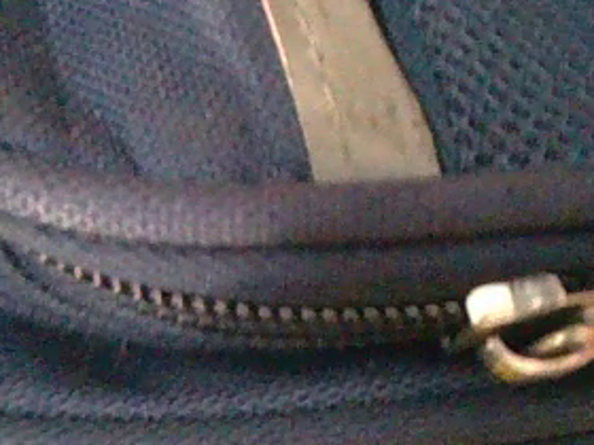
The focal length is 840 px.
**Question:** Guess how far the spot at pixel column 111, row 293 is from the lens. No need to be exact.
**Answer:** The depth is 7 cm.

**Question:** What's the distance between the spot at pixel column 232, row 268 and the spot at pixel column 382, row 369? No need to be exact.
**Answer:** Close to 2 cm.

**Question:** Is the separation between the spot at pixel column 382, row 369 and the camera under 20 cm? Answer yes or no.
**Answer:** Yes.

